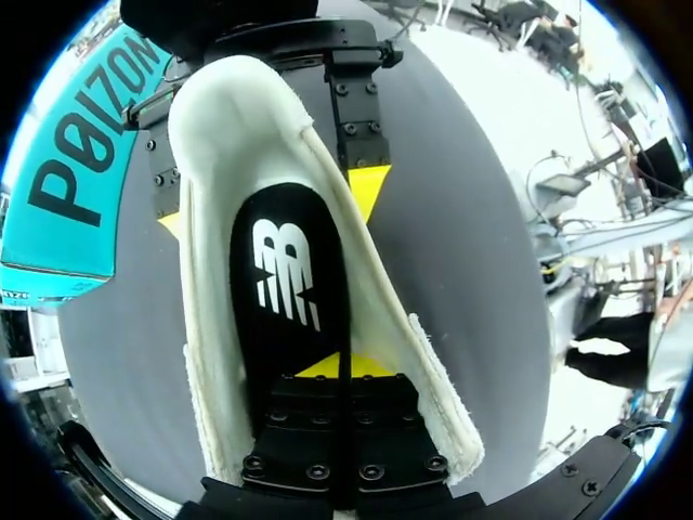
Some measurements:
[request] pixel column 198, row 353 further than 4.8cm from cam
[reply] yes
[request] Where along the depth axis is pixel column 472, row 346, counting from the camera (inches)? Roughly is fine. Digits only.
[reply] 6
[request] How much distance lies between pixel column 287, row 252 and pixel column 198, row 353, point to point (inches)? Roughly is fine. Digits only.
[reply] 3
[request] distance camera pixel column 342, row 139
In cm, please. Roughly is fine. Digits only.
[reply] 9
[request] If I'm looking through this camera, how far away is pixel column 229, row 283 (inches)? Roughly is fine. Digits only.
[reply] 4
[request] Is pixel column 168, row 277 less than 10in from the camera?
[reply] yes
